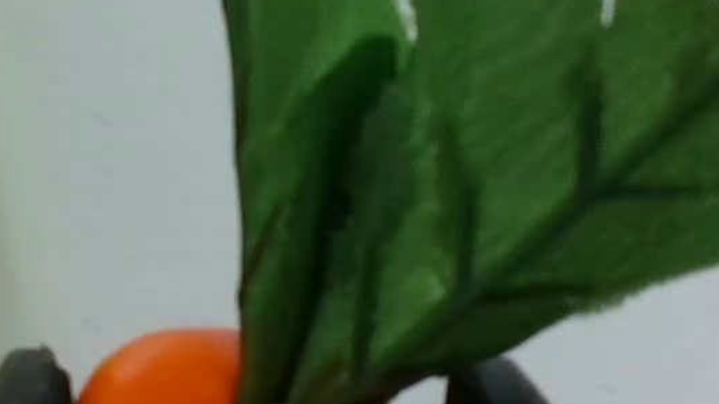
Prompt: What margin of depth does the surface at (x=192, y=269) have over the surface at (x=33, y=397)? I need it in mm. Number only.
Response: 119

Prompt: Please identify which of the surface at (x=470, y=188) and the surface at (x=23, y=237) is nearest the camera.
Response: surface at (x=470, y=188)

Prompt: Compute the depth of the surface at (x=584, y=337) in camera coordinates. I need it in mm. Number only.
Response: 248

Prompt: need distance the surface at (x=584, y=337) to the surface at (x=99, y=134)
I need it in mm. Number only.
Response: 102

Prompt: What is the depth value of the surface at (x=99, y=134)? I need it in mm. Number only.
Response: 214

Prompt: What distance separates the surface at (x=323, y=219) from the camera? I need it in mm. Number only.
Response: 88

